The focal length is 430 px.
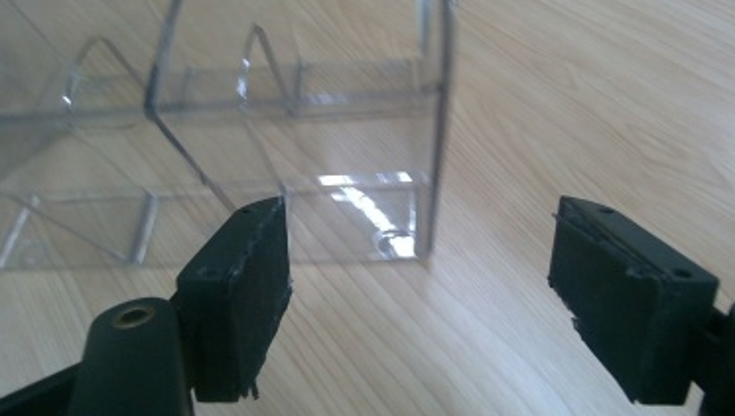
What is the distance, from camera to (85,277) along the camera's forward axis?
0.769ft

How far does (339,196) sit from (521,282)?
0.106 meters

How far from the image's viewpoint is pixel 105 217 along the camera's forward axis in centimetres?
25.1

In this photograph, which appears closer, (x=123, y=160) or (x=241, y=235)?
(x=241, y=235)

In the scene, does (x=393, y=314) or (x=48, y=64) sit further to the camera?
(x=48, y=64)

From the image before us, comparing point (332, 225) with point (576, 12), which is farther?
point (576, 12)

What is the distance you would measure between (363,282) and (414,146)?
0.286ft

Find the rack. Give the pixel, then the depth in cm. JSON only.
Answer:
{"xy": [400, 209], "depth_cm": 23.3}

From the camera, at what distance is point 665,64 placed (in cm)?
26.3

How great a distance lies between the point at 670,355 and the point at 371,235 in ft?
0.551

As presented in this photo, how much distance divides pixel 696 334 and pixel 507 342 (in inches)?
5.43

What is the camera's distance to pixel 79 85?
1.023 ft

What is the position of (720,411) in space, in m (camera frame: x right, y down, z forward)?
(0.052, 0.030, 0.061)

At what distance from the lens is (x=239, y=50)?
30.8cm

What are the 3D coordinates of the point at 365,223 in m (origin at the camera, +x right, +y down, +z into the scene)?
(-0.001, 0.008, 0.231)

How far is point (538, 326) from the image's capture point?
0.646 ft

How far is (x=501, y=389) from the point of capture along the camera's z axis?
0.186 m

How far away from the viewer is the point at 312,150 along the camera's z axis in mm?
259
